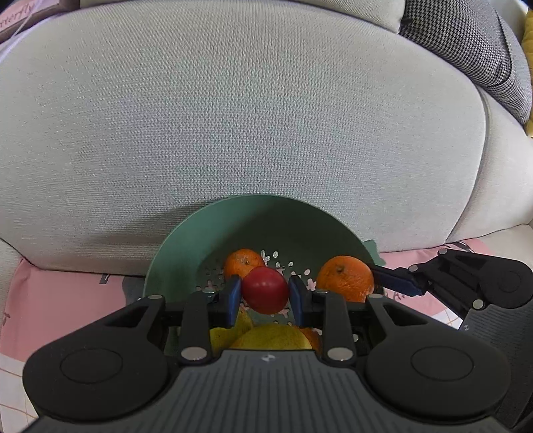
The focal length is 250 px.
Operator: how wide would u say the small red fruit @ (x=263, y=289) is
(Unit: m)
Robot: 0.028
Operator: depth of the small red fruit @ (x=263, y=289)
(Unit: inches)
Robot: 5.2
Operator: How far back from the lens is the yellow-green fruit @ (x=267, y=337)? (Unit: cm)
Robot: 15.6
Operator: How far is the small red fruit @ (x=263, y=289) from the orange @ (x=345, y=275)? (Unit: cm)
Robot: 6.6
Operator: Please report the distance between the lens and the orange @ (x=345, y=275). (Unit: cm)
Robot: 16.6
